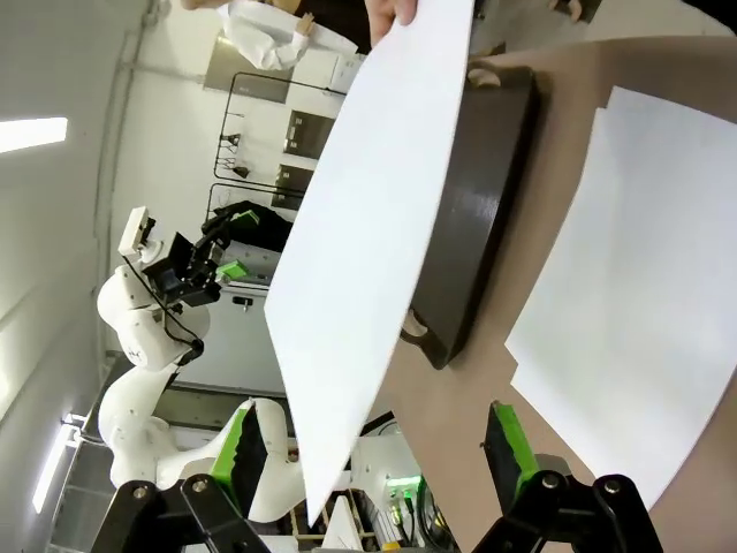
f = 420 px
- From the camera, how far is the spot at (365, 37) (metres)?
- It's roughly 1.700 metres from the lens.
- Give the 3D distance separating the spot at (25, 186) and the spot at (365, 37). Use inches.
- Roughly 96.1 inches in a straight line.
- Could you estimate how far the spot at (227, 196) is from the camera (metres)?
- It's about 4.024 metres away.
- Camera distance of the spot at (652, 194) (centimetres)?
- Maybe 27.5 centimetres.
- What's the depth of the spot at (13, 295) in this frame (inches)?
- Approximately 84.4 inches.
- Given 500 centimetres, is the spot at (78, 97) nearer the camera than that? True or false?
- True.
